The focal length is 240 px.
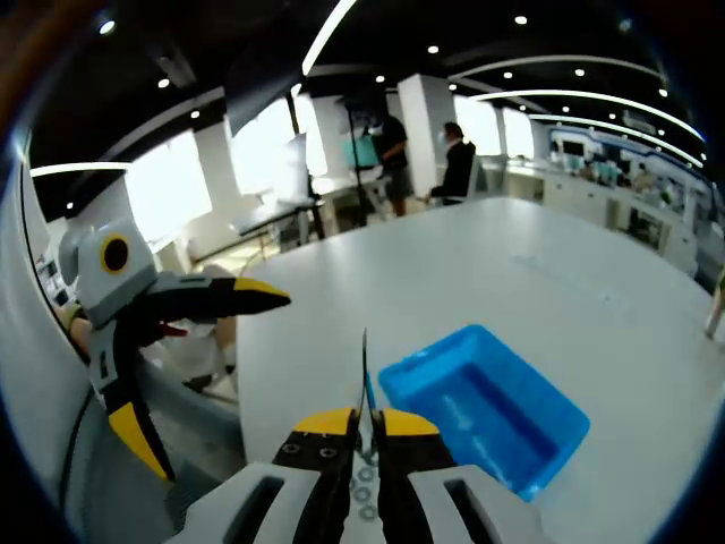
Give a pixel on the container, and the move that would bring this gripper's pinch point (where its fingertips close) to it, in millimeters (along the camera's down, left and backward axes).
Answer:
(487, 409), offset (60, -121, -76)

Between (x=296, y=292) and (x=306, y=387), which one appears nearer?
(x=306, y=387)

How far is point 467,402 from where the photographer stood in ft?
0.705

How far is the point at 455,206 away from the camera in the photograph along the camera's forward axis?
0.871m

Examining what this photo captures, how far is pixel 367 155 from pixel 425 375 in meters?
1.883

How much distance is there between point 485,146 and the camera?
3.735 metres

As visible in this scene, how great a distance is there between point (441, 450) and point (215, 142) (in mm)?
4329

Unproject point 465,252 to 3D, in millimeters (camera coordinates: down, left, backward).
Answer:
(-88, -230, -518)

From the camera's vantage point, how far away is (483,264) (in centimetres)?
45.6

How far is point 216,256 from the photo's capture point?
135.76 inches

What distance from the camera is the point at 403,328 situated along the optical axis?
1.116 feet

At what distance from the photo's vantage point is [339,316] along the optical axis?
38.7 centimetres

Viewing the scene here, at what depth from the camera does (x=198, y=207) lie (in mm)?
3060

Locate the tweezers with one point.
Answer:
[365, 387]

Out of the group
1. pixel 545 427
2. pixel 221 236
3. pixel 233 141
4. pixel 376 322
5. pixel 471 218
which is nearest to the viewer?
pixel 545 427

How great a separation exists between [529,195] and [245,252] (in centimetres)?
400.8

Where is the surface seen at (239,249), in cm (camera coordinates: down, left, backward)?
(-65.0, 202.6, -345.4)

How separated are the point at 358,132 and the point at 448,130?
732 mm

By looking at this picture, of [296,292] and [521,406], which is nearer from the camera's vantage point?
[521,406]
